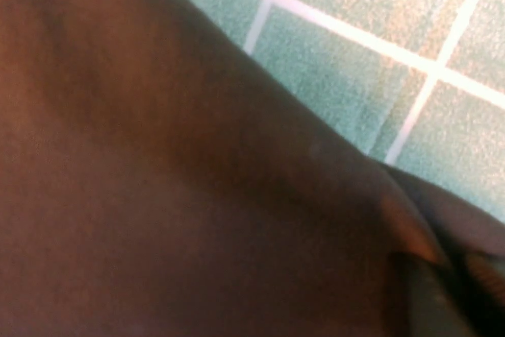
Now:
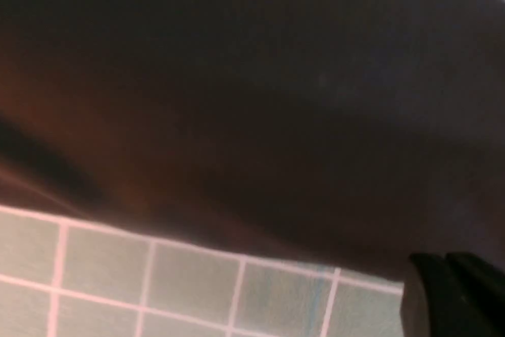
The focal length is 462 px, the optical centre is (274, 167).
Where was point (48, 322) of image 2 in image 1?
out of view
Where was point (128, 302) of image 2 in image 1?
out of view
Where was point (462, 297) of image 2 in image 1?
on the gripper
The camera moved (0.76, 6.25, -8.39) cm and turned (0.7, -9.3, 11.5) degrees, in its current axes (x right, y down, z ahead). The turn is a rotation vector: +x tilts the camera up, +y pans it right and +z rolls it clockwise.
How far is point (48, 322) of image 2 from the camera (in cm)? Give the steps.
In image 1: out of view, so can't triangulate
Depth by eye ~ 26.3 cm
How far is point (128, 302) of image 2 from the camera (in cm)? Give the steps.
In image 1: out of view, so can't triangulate
Depth by eye ~ 25.8 cm
